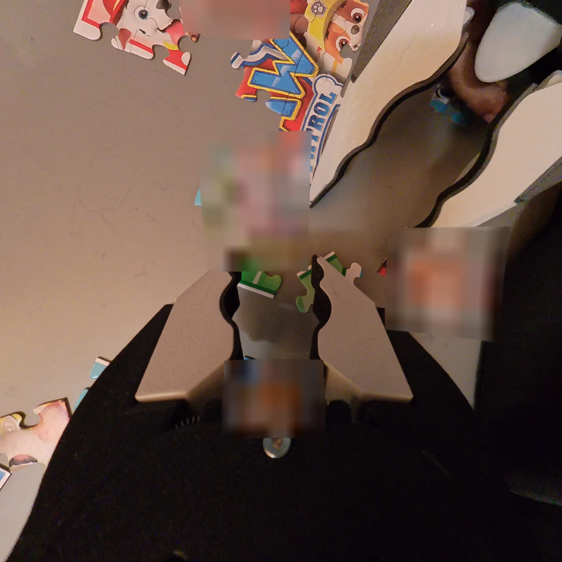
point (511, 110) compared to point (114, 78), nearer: point (511, 110)
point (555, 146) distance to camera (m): 0.09
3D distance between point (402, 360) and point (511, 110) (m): 0.10
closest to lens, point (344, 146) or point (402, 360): point (402, 360)
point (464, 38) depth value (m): 0.09
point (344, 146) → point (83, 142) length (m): 0.15
